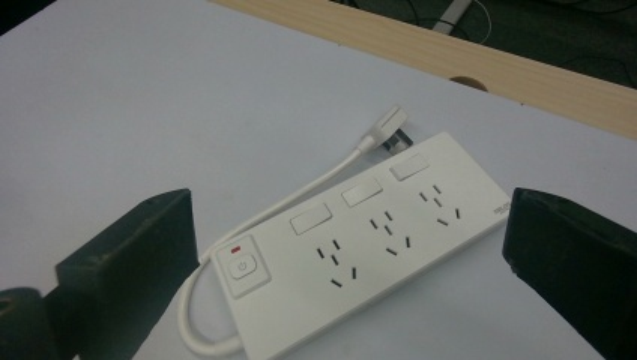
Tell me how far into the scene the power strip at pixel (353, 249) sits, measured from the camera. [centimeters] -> Approx. 22.8 cm.
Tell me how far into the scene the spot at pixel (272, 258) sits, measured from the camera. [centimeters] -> Approx. 22.9 cm.
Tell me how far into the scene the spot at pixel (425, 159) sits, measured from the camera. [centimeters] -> Approx. 26.0 cm.
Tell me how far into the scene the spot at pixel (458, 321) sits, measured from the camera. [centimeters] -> Approx. 22.4 cm.
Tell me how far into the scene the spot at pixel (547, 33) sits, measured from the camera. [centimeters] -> Approx. 115.2 cm.
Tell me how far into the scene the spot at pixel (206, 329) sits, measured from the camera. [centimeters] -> Approx. 23.0 cm.
